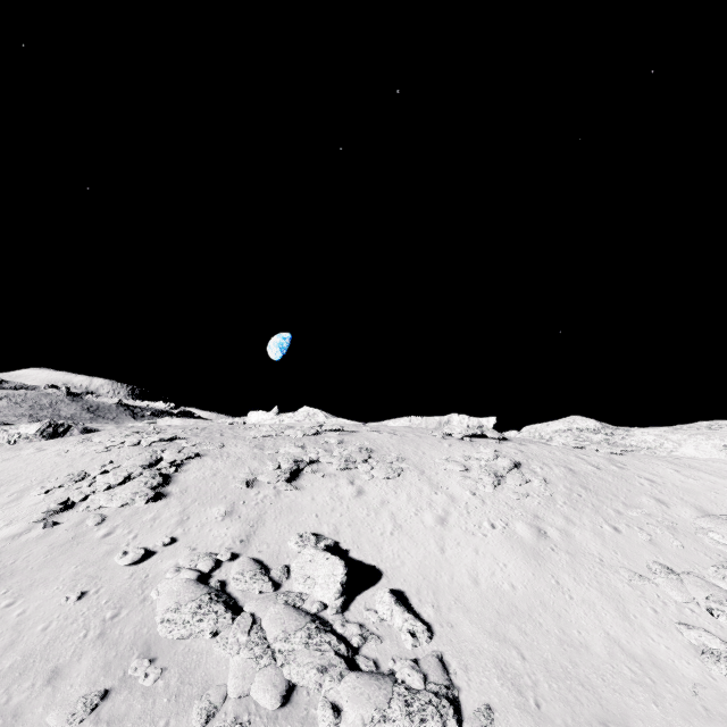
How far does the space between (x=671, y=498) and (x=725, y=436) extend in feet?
48.9

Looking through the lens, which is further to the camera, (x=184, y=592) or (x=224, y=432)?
(x=224, y=432)

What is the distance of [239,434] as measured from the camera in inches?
1212

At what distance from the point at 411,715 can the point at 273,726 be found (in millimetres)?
3339

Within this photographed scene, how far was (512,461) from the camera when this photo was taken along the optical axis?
918 inches

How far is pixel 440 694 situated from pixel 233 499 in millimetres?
12417

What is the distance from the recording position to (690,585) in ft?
45.5

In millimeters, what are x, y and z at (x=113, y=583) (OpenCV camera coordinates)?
(-8742, 7672, 12688)

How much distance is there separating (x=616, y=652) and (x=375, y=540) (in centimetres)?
884

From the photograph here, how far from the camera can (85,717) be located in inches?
338

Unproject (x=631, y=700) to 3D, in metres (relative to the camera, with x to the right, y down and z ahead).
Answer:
(7.30, 9.19, 9.92)

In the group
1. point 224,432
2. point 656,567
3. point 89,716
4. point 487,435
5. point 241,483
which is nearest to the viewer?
point 89,716

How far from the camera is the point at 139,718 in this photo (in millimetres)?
8648

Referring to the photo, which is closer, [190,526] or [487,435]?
[190,526]

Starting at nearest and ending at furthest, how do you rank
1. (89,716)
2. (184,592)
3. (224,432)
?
1. (89,716)
2. (184,592)
3. (224,432)

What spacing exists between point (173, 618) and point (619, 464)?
27.3 meters

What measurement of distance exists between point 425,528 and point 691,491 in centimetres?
1687

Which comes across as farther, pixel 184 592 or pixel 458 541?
pixel 458 541

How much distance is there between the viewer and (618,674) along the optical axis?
35.0 feet

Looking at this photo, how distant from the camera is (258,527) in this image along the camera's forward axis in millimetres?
16266

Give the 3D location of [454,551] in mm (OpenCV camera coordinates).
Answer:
(3940, 8101, 15664)

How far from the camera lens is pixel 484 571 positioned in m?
14.6

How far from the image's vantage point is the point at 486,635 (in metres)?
11.7
